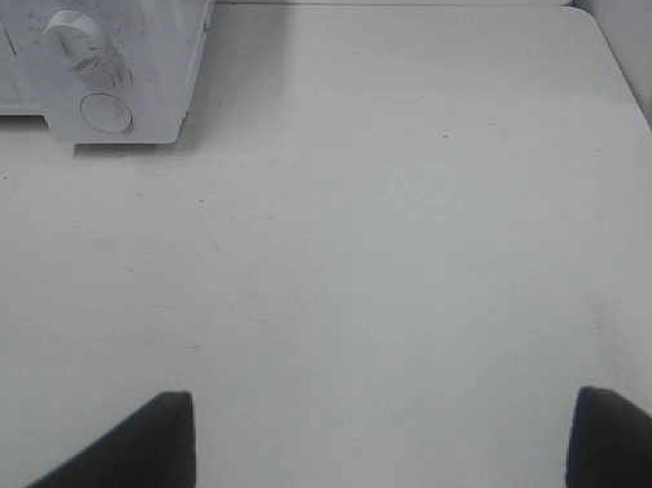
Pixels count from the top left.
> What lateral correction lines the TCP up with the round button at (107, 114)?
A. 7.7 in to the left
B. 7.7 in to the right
A. 7.7 in to the left
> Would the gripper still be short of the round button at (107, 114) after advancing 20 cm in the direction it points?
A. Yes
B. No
A. Yes
